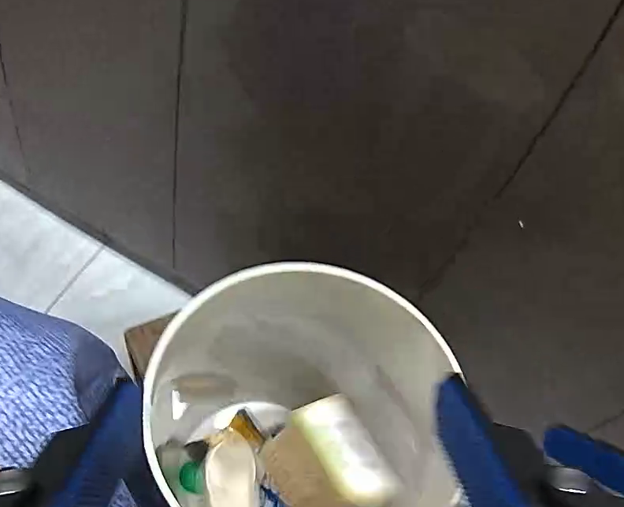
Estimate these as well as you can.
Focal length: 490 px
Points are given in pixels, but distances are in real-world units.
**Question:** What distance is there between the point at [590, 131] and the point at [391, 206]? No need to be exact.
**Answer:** 8 in.

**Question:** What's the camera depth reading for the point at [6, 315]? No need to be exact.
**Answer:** 6 in.

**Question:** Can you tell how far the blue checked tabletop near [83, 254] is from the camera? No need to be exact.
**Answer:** I can't find the blue checked tabletop in this picture.

